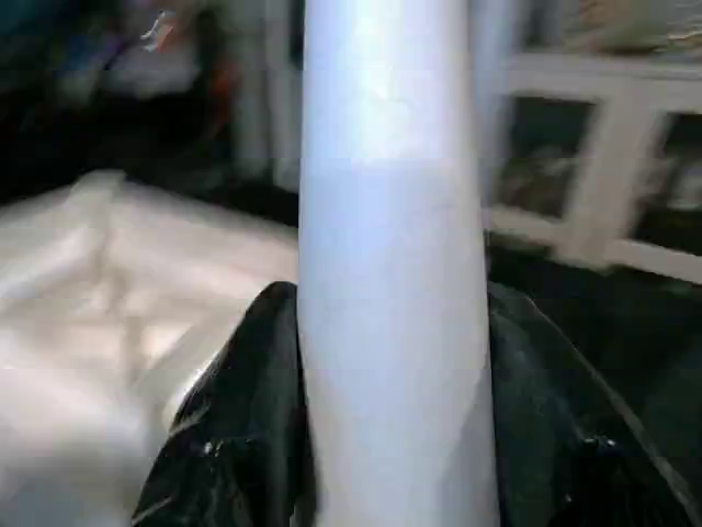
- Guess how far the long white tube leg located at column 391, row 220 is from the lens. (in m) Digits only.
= 0.087
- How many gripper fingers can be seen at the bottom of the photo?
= Two fingers.
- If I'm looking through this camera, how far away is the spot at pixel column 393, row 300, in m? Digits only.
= 0.085
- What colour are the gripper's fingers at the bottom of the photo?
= The gripper's fingers are black.
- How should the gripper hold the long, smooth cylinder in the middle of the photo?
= Grip it firmly from both sides without squeezing too hard, and keep its ends clear of nearby objects when moving it.
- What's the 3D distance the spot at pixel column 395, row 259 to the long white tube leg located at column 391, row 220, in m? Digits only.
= 0.008
